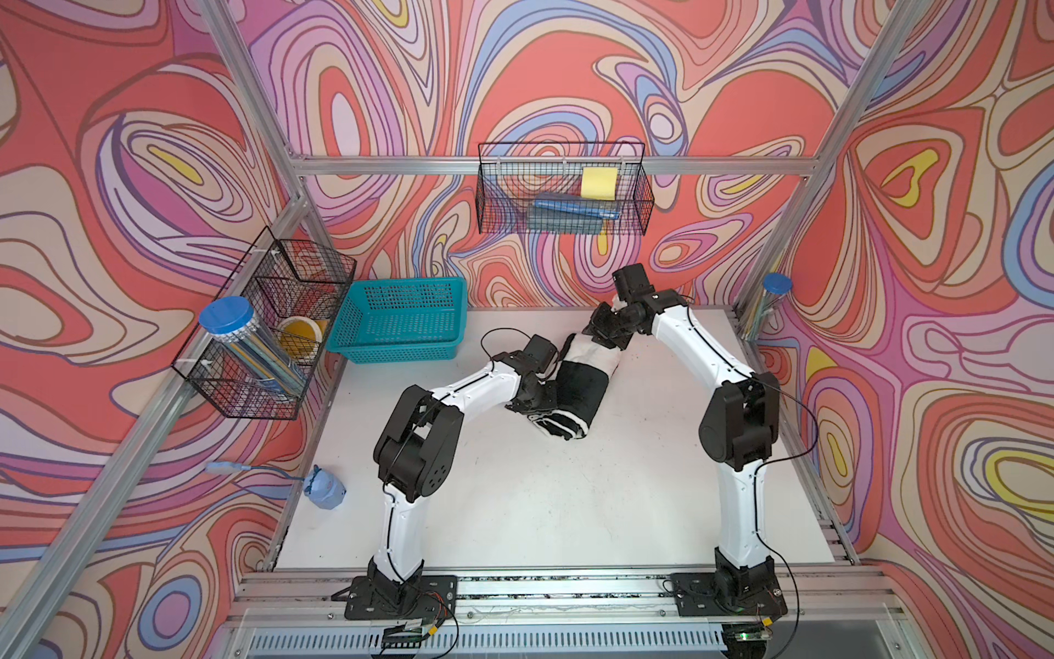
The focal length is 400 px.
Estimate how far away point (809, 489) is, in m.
0.90
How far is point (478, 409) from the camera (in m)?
0.61
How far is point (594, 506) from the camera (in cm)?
86.1
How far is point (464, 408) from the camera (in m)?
0.56
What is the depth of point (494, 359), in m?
0.71
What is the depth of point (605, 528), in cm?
83.4
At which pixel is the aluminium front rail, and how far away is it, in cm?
(637, 608), 74.1 cm
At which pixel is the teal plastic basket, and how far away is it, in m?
(423, 324), 1.194 m
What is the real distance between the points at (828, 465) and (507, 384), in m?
0.79
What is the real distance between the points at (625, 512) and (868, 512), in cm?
47.6
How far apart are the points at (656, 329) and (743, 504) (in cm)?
30.1
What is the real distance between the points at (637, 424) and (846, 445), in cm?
43.1
